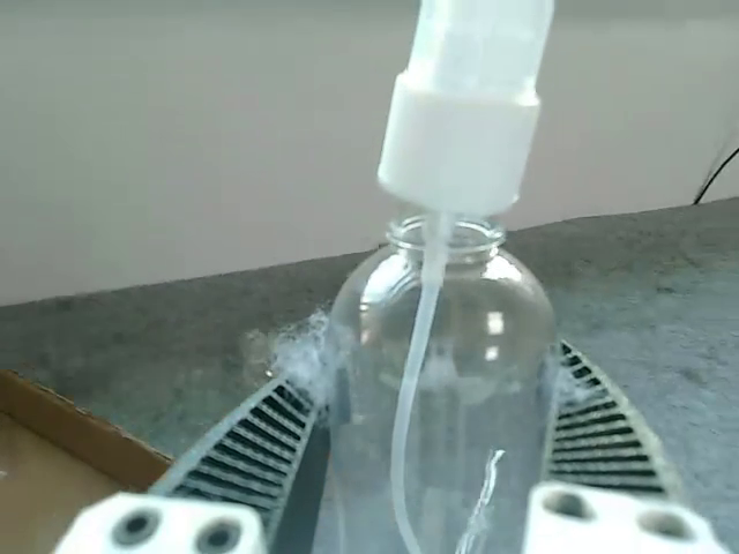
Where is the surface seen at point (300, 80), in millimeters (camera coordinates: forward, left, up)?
(374, 48, 140)

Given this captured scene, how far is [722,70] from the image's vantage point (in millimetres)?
507

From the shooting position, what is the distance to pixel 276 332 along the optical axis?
0.391 metres

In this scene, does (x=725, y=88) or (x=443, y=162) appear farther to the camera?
(x=725, y=88)

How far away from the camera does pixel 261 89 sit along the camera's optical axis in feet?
1.207

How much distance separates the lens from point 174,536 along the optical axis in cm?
6.9

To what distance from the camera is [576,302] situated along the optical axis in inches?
17.31

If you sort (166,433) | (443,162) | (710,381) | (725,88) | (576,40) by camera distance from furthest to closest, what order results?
(725,88)
(576,40)
(710,381)
(166,433)
(443,162)

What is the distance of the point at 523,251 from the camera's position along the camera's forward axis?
1.652 feet

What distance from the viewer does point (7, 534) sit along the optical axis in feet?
0.827

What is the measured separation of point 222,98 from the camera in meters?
0.363

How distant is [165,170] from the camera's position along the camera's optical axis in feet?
1.232

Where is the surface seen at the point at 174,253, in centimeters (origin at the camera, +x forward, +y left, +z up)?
(41.2, 15.3, 1.8)

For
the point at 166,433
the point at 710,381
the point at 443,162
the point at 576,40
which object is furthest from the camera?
the point at 576,40

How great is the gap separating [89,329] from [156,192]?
113mm

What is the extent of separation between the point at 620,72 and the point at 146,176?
40.9 centimetres

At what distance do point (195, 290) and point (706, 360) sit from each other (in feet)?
1.307

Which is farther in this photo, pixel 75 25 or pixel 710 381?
pixel 710 381

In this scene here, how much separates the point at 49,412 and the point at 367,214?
0.277 meters

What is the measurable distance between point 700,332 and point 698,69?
260 mm

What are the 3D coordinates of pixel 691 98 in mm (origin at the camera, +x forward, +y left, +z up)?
(513, -317, 174)

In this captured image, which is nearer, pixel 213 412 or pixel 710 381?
pixel 213 412

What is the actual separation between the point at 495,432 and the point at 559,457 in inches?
0.42
